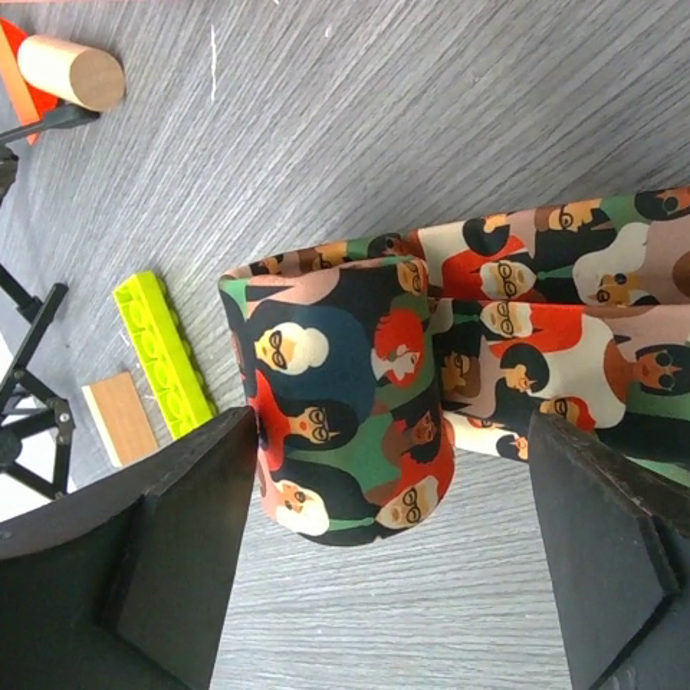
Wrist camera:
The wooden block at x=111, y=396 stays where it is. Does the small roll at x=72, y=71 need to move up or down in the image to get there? Down
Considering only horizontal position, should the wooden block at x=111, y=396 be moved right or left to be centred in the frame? Right
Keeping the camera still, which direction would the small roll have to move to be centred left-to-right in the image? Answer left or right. Right
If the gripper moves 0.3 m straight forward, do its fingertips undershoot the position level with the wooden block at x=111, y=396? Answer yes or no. No
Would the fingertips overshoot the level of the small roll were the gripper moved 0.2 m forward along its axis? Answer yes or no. Yes
